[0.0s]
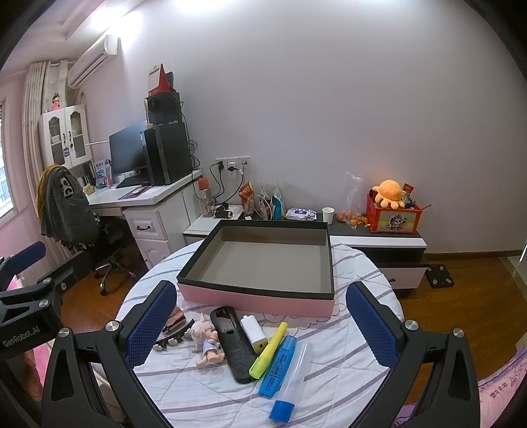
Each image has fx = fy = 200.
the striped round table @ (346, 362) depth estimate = 22 cm.
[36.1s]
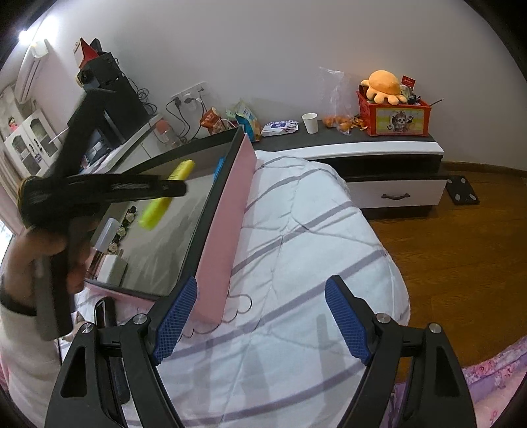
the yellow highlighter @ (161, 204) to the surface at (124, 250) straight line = 13 cm.
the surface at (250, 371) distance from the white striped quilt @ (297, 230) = 13 cm.
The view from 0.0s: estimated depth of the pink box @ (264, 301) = 31 cm.
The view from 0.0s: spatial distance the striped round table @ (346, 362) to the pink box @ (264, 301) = 17 cm.
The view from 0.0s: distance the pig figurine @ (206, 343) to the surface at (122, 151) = 164 cm.
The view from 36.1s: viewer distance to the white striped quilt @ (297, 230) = 19 cm.
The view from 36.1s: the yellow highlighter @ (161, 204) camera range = 20 cm.
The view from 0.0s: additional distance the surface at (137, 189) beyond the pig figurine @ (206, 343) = 85 cm.
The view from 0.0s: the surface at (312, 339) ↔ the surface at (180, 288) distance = 25 cm.
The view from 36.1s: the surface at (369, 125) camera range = 72 cm.
